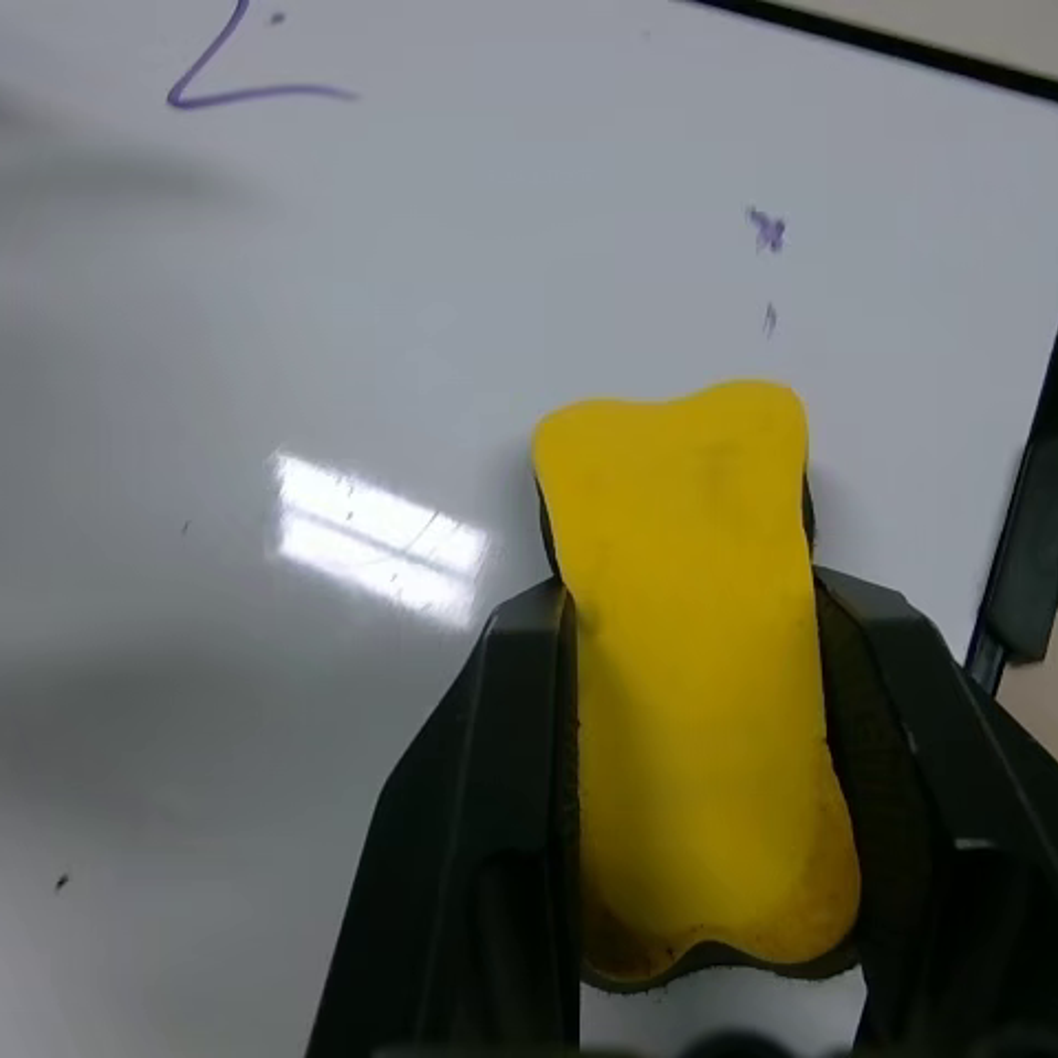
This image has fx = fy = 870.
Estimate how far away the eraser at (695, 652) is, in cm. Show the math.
True size ≈ 6.3 cm
Edge pixels: (670, 399), (725, 945)
Size in the image = √((725 − 670)² + (945 − 399)²) = 549 px
Depth = focal length × true size / size in the image = 870 × 6.3 / 549 = 10.0 cm
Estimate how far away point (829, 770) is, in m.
0.08
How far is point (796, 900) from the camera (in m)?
0.08
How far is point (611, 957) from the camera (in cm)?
8.1
